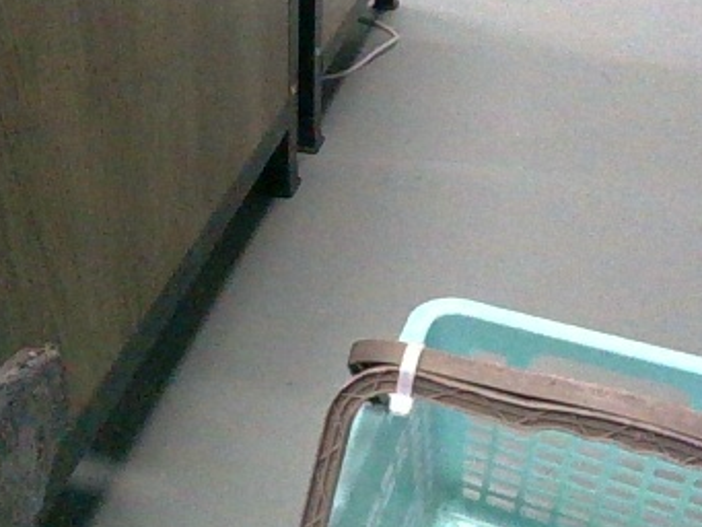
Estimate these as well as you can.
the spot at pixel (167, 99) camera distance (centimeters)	66.0
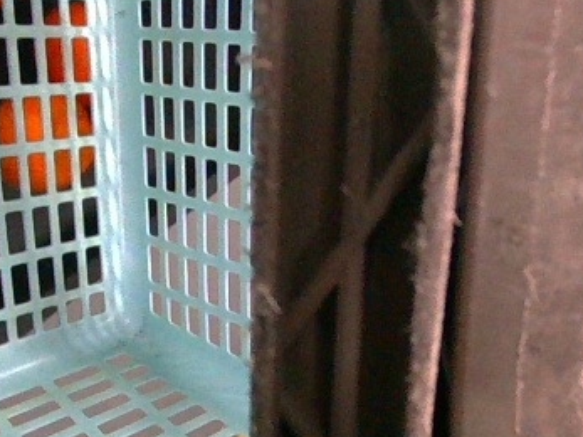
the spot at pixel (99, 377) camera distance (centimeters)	35.9
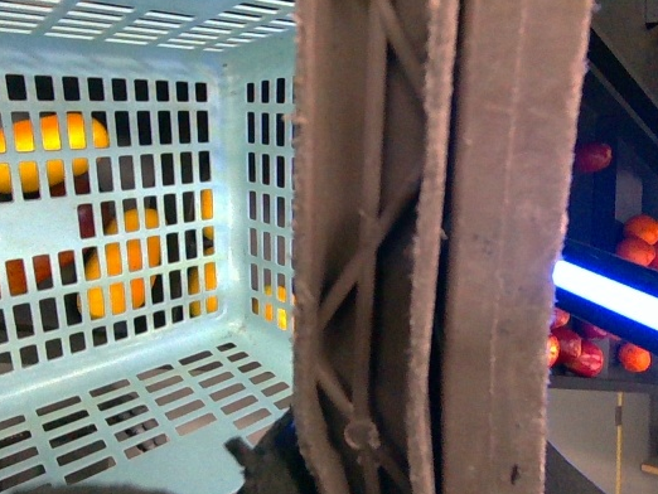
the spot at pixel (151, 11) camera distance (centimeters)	23.6
